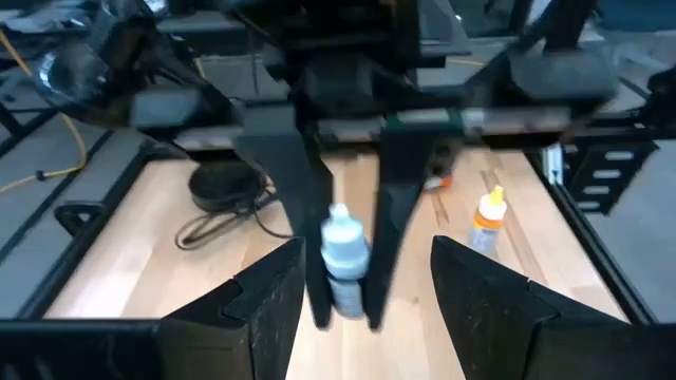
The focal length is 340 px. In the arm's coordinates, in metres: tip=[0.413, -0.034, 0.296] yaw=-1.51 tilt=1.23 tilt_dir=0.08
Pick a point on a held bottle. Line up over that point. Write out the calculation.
Held bottle: at (343, 259)
Going straight down, the gripper lands at: (372, 307)
Gap right in the picture ≈ -0.010 m
Gap up in the picture ≈ 0.011 m
Picture right, in the arm's axes = (cos(yaw), sin(yaw)) = (cos(-1.51), sin(-1.51)) = (0.061, -0.998)
Picture up, in the arm's axes = (-sin(yaw), cos(yaw)) = (0.998, 0.061)
Move = gap right × picture right + gap up × picture up = -0.010 × (0.061, -0.998) + 0.011 × (0.998, 0.061) = (0.010, 0.011) m
New position = tip + move = (0.413, -0.034) + (0.010, 0.011) = (0.423, -0.023) m
Distance to move = √(0.010² + 0.011²) = 0.015 m
Lined up before moving (within 0.02 m)? 0.015 < 0.02, so yes
